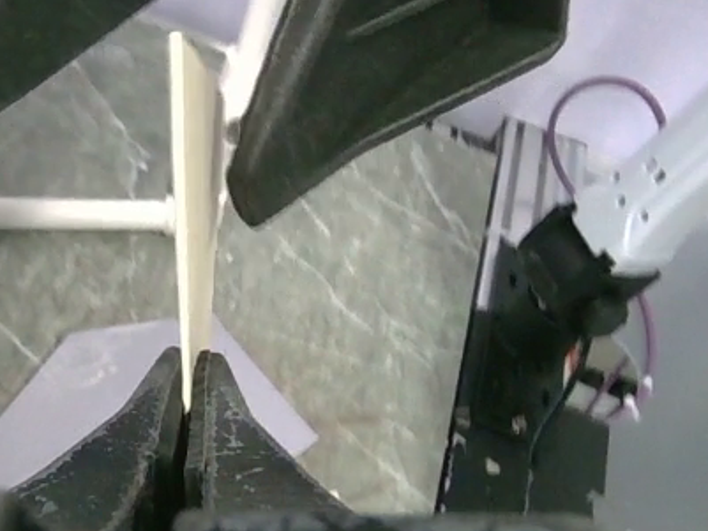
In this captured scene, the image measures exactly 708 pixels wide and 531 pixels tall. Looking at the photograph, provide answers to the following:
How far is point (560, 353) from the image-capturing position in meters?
0.647

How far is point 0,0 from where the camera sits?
0.172 metres

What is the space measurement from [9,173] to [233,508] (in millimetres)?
625

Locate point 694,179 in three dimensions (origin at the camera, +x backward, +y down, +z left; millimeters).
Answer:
(-509, -53, -206)

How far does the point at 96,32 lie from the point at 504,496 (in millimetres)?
491

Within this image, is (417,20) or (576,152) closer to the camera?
(417,20)

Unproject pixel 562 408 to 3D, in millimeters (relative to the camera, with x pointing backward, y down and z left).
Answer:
(-657, 117, -167)

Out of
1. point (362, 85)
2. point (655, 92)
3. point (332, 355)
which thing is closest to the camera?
point (362, 85)

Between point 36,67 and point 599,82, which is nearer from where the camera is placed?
point 36,67

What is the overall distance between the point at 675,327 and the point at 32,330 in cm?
57.6

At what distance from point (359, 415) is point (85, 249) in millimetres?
257

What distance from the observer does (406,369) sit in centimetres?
63.5

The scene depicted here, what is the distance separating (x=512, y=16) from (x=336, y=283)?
506mm

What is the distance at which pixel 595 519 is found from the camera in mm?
605

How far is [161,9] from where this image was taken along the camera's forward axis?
0.840 meters

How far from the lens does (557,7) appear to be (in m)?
0.163

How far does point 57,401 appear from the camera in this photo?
1.690 feet

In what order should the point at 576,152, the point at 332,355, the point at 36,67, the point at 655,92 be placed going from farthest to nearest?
the point at 576,152
the point at 655,92
the point at 332,355
the point at 36,67

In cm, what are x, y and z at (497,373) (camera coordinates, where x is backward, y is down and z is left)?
(-65.2, 8.9, -11.4)

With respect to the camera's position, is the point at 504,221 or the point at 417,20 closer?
the point at 417,20

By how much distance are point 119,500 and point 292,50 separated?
0.080m

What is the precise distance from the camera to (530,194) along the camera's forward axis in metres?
0.815

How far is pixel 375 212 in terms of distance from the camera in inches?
28.79
